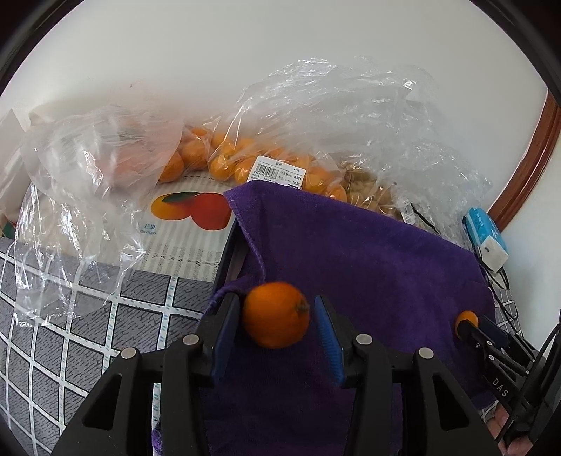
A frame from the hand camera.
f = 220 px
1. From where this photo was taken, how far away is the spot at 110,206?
The depth is 13.4 cm.
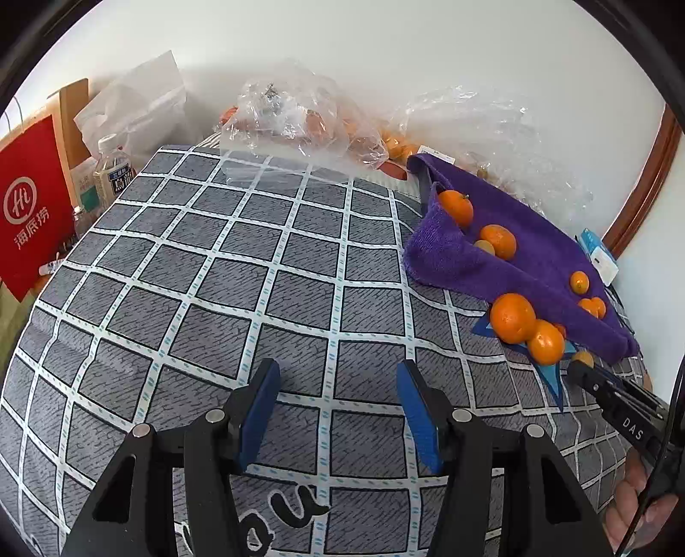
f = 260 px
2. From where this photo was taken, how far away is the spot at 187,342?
The depth is 11.4 cm.
